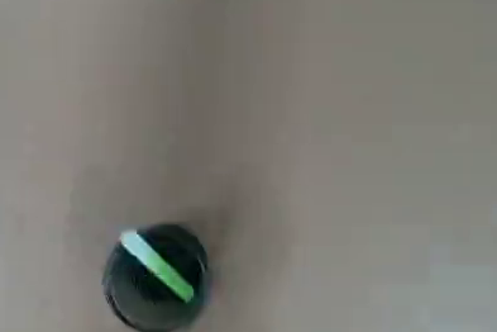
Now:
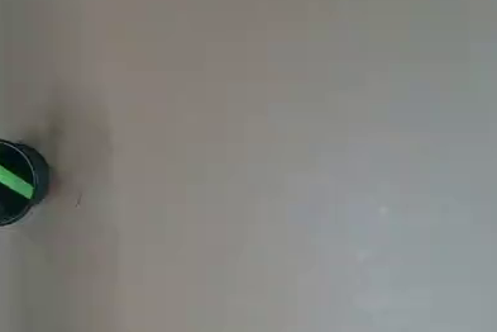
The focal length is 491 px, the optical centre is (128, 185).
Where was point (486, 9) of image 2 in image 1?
out of view
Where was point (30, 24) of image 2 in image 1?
[227, 94]
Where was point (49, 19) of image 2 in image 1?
[251, 92]
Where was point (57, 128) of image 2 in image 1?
[234, 223]
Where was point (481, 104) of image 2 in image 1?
out of view
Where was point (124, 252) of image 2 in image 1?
out of view
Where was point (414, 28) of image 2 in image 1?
out of view
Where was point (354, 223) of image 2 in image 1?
out of view
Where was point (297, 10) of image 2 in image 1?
out of view
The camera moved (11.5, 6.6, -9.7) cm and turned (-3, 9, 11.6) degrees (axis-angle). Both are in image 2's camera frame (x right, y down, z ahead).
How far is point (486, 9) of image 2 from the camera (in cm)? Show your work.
Same point in image 1: out of view, so can't triangulate
Depth ≈ 55.5 cm
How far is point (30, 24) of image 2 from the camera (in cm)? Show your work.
Same point in image 1: (227, 94)
Lens distortion: small
With the camera's turn undone = (227, 94) rotated by (3, -9, -11.6) degrees = (127, 59)
Shift in x = 127 − 30 = 97 px
Pixels from centre = 127 − 128 = -1 px
Depth = (focal length × move right − pixels from centre × move ahead) ÷ shift = (491 × 11.5 − (-1) × (-9.7)) ÷ 97 = (5646.5 − 9.7) ÷ 97 = 5636.8 ÷ 97 = 58.1 cm
